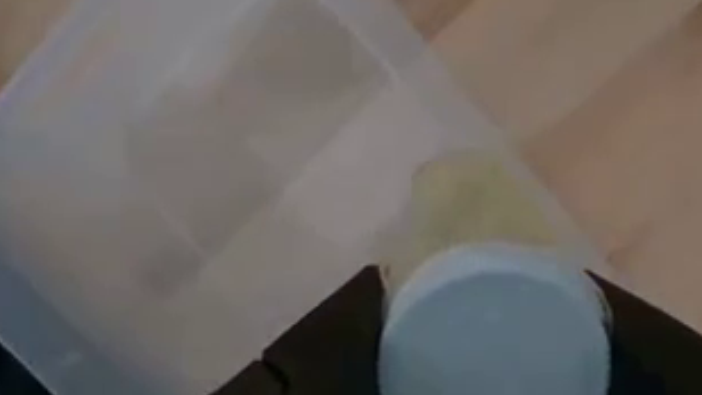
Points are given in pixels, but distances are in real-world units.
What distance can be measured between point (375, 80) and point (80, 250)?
14.5 centimetres

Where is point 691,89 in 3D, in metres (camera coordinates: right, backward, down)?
(0.104, -0.215, -0.033)

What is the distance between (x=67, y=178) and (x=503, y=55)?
17.5cm

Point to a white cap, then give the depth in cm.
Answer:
(496, 357), 7.8 cm

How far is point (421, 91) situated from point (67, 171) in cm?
14.5

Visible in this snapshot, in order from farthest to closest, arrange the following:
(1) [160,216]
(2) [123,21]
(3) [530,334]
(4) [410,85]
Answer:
1. (1) [160,216]
2. (2) [123,21]
3. (4) [410,85]
4. (3) [530,334]

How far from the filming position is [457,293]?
0.08 m

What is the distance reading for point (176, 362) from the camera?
31.3 cm

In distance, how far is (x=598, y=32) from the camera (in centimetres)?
21.7

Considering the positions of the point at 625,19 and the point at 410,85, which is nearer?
the point at 625,19

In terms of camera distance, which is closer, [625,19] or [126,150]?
[625,19]

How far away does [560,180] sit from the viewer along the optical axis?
23.7 cm

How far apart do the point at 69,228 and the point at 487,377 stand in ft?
0.84

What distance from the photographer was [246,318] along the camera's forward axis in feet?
0.96

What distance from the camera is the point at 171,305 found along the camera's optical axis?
30.3 centimetres

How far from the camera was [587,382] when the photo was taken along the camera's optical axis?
0.08 meters

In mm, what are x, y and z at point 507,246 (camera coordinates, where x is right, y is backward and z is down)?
(17, -78, 5)

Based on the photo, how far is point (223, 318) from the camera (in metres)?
0.30
